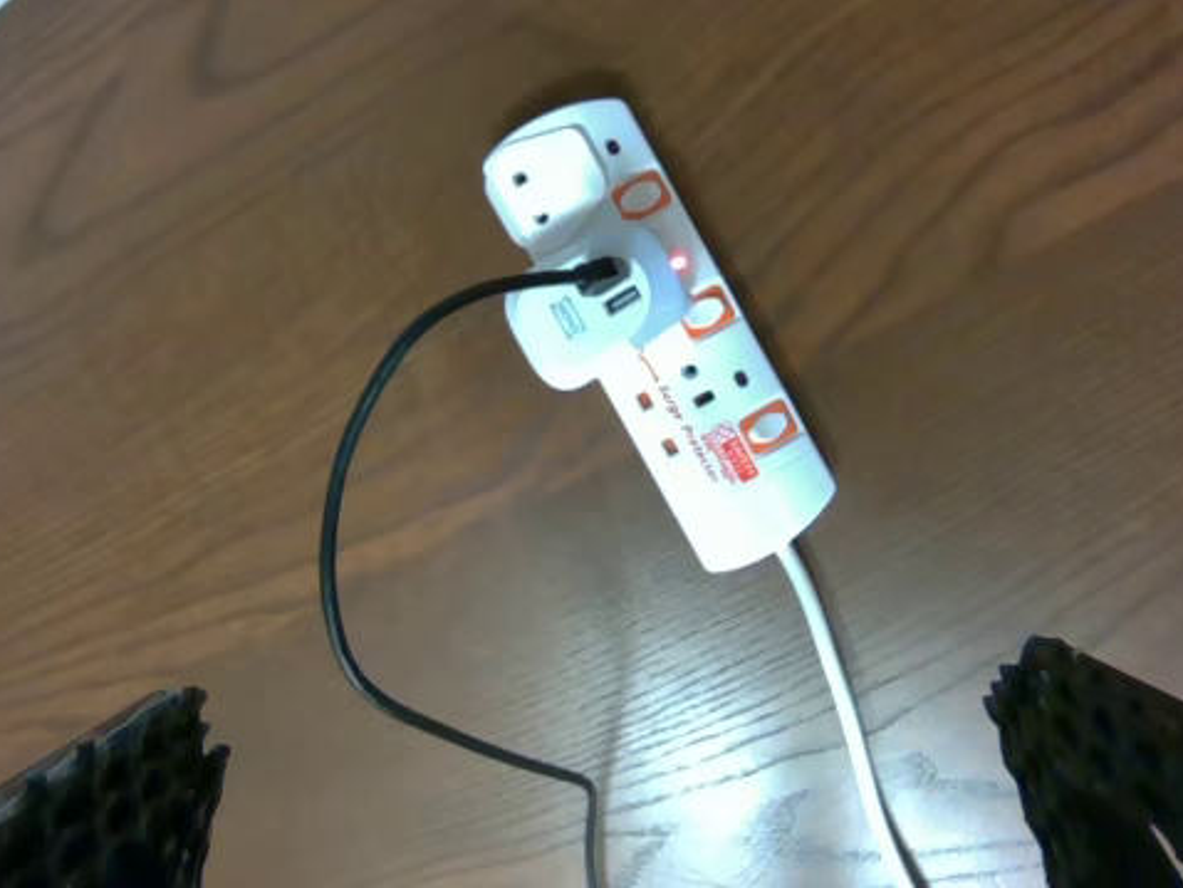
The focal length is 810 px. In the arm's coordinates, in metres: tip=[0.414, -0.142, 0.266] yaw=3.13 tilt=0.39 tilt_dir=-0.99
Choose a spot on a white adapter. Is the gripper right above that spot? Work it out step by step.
White adapter: pixel (577, 186)
Spot straight below the gripper: (711, 459)
Gap right in the picture ≈ -0.055 m
Gap up in the picture ≈ 0.112 m
Picture right, in the arm's axes = (cos(yaw), sin(yaw)) = (cos(3.13), sin(3.13)) = (-1.000, 0.012)
Picture up, in the arm's axes = (-sin(yaw), cos(yaw)) = (-0.012, -1.000)
Move = gap right × picture right + gap up × picture up = -0.055 × (-1.000, 0.012) + 0.112 × (-0.012, -1.000) = (0.054, -0.113) m
New position = tip + move = (0.414, -0.142) + (0.054, -0.113) = (0.468, -0.255) m
Length of the move = √(0.054² + (-0.113)²) = 0.125 m
Lined up (within 0.02 m)? 0.125 ≥ 0.02, so no
